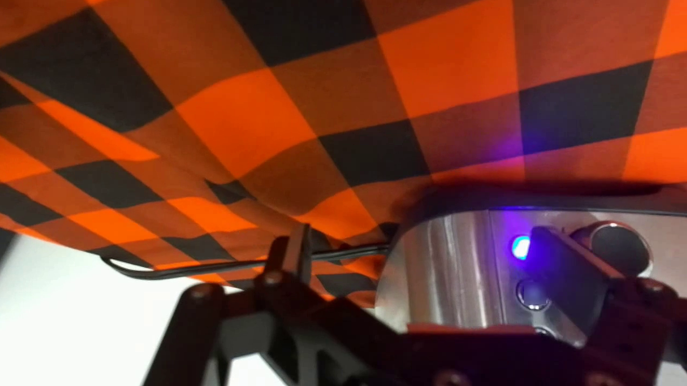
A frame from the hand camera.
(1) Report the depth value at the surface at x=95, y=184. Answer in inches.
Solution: Approx. 8.6 inches.
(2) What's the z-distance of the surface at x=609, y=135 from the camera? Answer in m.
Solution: Approx. 0.149 metres.
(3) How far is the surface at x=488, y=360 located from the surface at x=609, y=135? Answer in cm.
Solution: Approx. 10.8 centimetres.
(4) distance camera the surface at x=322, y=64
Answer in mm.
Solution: Approx. 136 millimetres.
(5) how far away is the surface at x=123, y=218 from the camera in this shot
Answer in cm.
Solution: Approx. 25.3 centimetres.
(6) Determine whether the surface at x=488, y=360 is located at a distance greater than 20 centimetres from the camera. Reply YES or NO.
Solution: NO.
